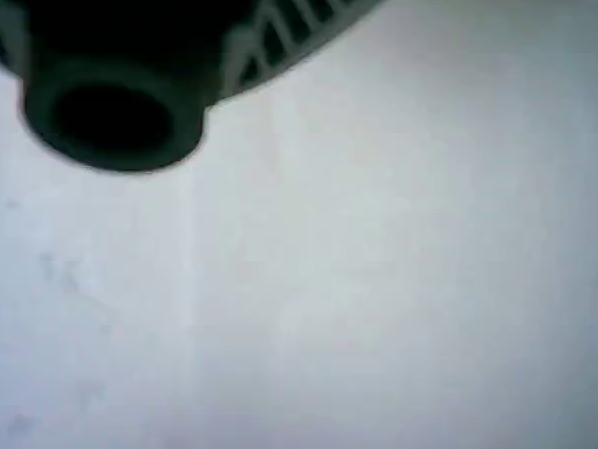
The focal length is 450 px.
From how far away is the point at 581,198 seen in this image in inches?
8.46

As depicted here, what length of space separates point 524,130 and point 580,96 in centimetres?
2.7

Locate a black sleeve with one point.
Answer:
(114, 118)

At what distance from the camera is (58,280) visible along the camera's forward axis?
0.742ft

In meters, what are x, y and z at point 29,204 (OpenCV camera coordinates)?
(-0.127, -0.009, 0.213)

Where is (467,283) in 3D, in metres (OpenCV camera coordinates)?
(0.084, 0.029, 0.229)

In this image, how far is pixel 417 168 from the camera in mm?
209

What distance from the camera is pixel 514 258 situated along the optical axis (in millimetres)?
225

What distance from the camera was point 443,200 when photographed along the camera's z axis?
214mm

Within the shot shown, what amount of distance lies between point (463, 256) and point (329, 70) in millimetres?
110

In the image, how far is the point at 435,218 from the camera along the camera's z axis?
217 millimetres

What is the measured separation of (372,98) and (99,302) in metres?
0.167

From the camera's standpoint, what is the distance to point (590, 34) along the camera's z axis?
191mm

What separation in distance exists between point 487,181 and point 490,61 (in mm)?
53

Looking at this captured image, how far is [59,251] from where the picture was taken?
22.1 centimetres
